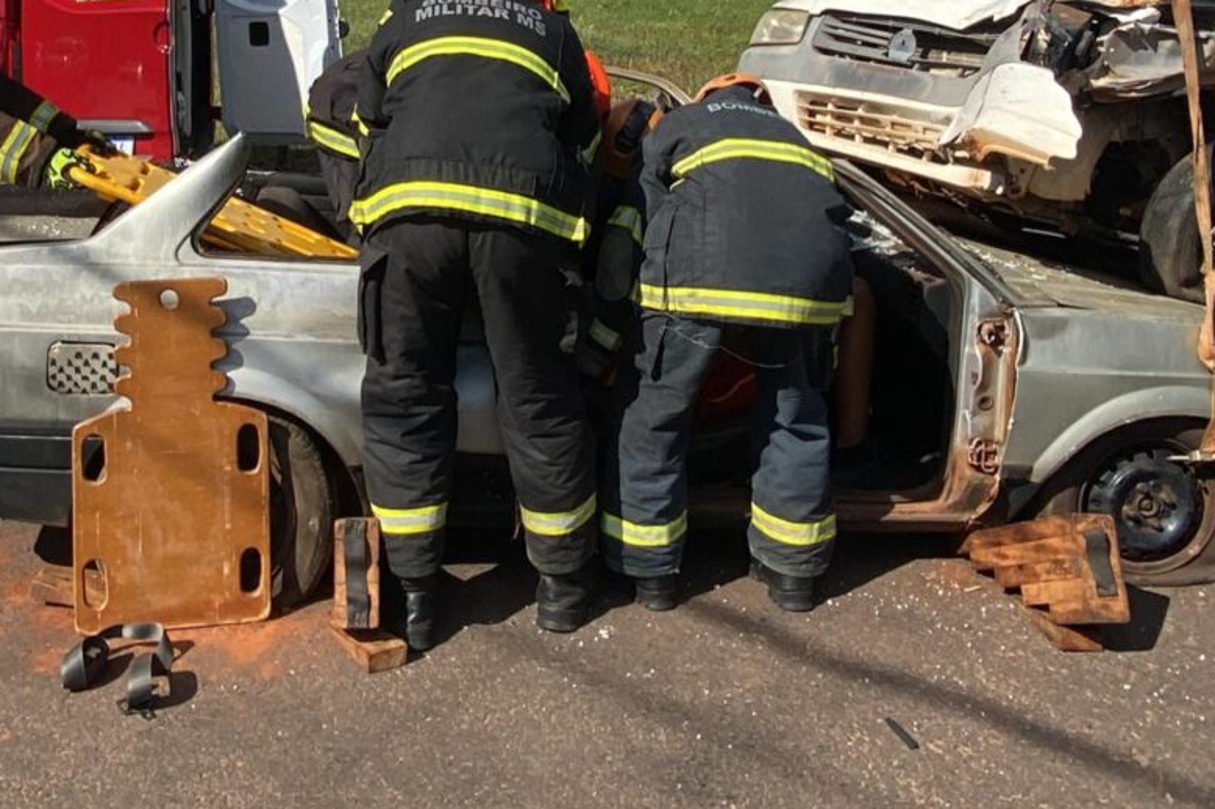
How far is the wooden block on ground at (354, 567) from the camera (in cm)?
329.1
